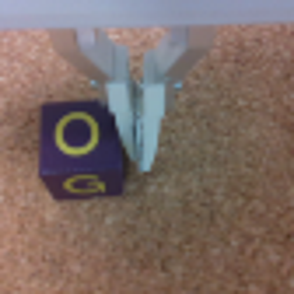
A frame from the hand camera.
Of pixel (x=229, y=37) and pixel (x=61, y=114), pixel (x=229, y=37) is lower.
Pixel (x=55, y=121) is 3.9 centimetres above the work surface.
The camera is 17.6 centimetres above the work surface.
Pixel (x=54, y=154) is 3.8 centimetres above the work surface.
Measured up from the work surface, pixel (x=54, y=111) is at 4.0 centimetres.
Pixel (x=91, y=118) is 4.0 centimetres above the work surface.
